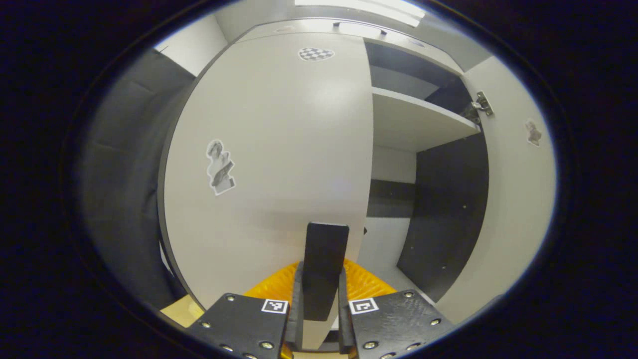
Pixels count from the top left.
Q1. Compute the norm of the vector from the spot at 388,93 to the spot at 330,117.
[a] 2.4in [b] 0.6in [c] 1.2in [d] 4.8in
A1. [d] 4.8in

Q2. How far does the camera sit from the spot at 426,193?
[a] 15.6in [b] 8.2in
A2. [a] 15.6in

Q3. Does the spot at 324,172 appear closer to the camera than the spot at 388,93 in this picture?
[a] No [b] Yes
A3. [b] Yes

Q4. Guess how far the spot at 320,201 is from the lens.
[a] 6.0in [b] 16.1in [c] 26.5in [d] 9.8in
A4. [a] 6.0in

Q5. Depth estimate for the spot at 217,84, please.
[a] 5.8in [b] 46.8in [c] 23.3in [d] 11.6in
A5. [a] 5.8in

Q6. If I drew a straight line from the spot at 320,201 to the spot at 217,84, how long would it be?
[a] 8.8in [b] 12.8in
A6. [a] 8.8in

